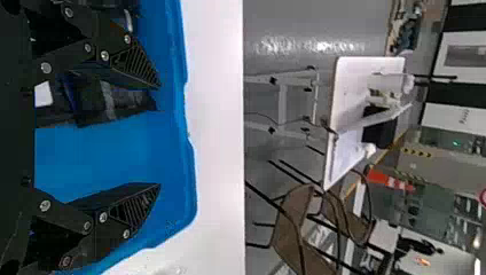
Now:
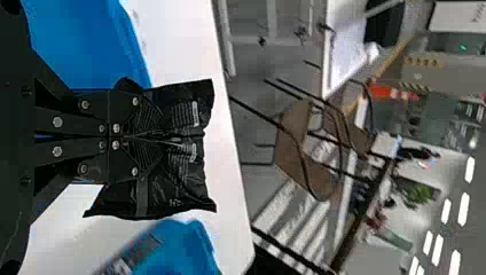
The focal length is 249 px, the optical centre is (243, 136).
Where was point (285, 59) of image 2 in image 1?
[290, 142]
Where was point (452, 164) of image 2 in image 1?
[457, 263]
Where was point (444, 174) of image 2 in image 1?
[449, 273]
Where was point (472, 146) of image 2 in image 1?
[476, 245]
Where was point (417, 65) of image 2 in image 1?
[413, 156]
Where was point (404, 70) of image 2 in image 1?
[400, 159]
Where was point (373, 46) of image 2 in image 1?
[370, 144]
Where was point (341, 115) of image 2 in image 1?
[340, 203]
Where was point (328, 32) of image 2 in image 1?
[331, 134]
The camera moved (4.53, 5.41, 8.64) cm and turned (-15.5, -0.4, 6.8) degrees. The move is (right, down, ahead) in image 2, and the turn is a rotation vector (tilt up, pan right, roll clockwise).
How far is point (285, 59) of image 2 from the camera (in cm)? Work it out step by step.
In image 1: (290, 142)
Lens distortion: small
Corrected for the turn = (290, 142) rotated by (15.5, 0.4, -6.8) degrees = (290, 67)
Shift in y = 67 - 59 = 8 px, too small to triangulate
Depth by eye: about 210.5 cm
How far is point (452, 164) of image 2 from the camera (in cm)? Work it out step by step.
In image 1: (457, 263)
Lens distortion: small
Corrected for the turn = (457, 263) rotated by (15.5, 0.4, -6.8) degrees = (452, 164)
Shift in x = 452 - 452 = 0 px, too small to triangulate
Depth by eye: about 805.5 cm
